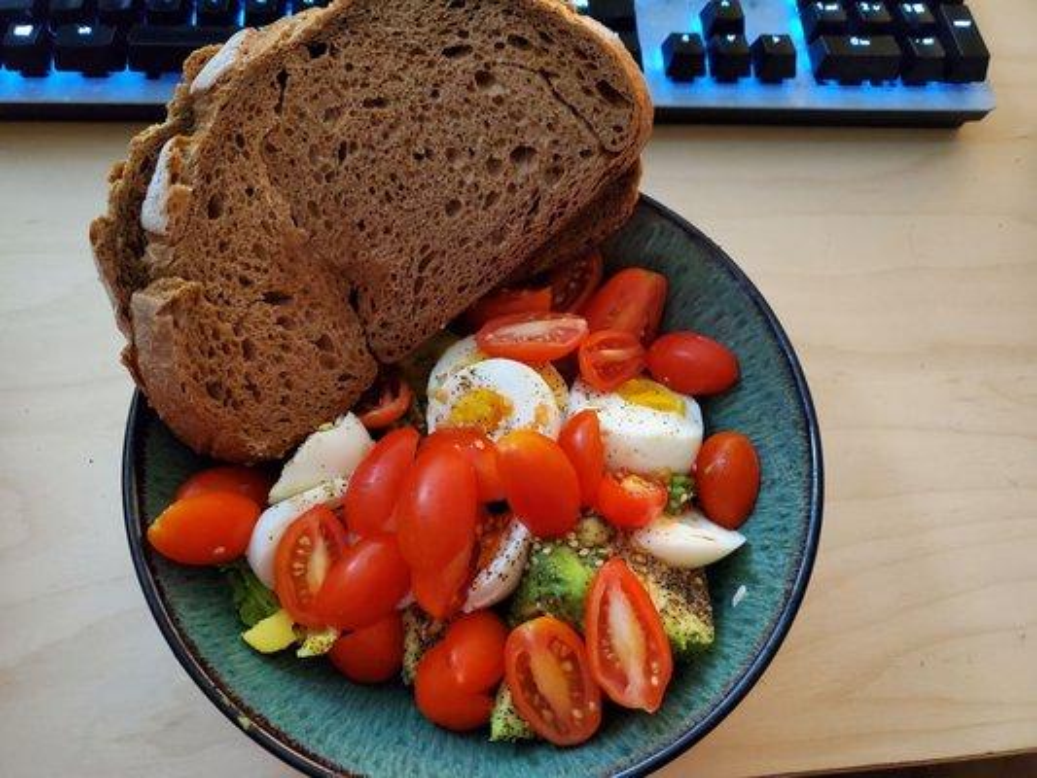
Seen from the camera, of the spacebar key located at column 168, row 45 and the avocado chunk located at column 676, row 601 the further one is the spacebar key.
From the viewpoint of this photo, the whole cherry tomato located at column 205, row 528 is 546 mm away.
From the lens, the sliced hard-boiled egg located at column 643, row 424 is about 570 mm away.
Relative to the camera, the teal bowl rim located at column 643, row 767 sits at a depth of 512 mm.
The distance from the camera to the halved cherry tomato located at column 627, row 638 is 533 mm.
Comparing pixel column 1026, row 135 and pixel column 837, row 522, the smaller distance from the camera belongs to pixel column 837, row 522.
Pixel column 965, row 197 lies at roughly 707 mm from the camera.
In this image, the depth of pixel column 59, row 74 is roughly 695 mm.
